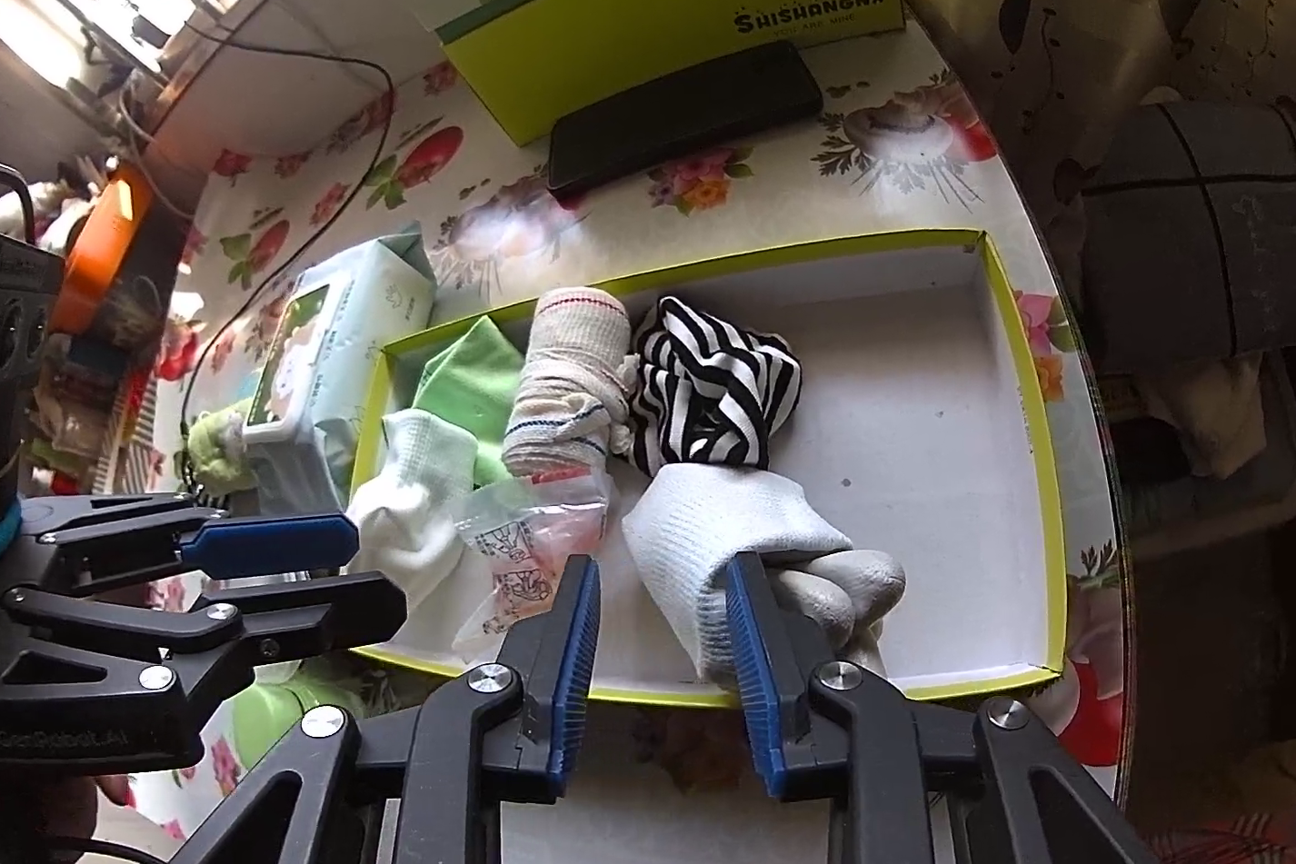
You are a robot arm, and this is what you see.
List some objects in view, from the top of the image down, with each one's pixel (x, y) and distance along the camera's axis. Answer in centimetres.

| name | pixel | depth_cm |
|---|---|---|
| black smartphone | [695, 108] | 27.9 |
| green cloth | [471, 384] | 23.8 |
| black white striped scrunchie | [711, 389] | 18.3 |
| white sock | [571, 407] | 18.9 |
| wet wipes pack | [302, 425] | 22.7 |
| shallow white box lid | [918, 429] | 18.5 |
| white sock | [402, 518] | 19.2 |
| clear plastic bag | [527, 530] | 18.2 |
| white sock | [682, 535] | 14.5 |

